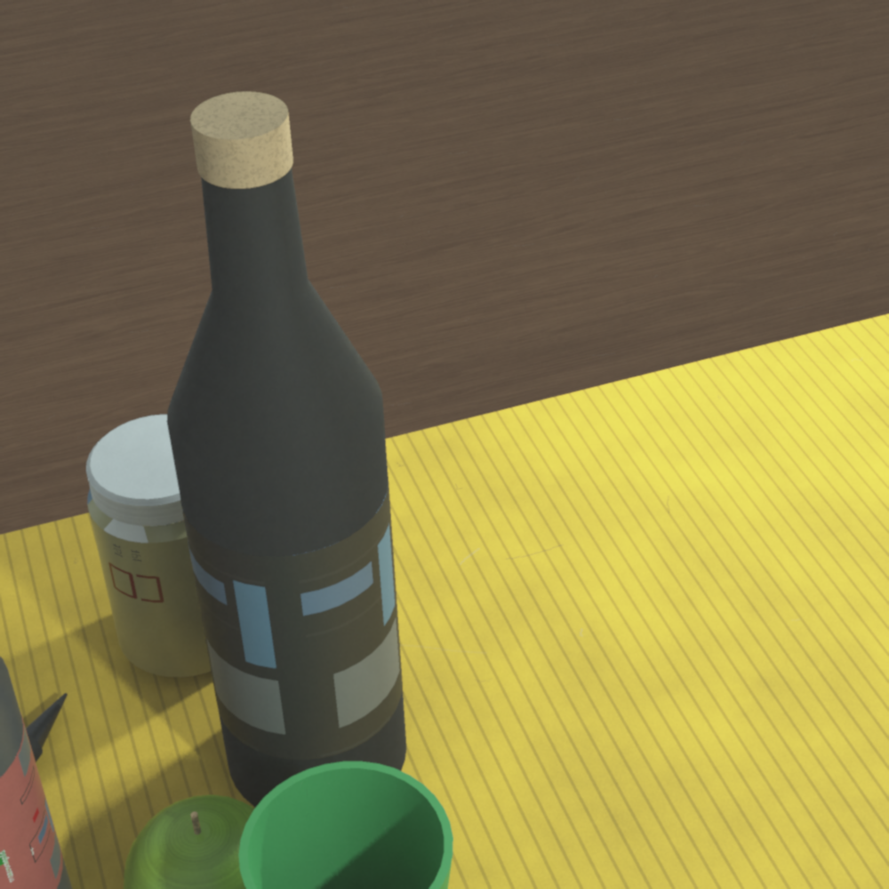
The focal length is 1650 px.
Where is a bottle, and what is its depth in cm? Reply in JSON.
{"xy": [283, 479], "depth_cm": 55.3}
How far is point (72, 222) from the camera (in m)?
2.240
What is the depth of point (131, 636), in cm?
71.9
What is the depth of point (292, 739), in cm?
63.9
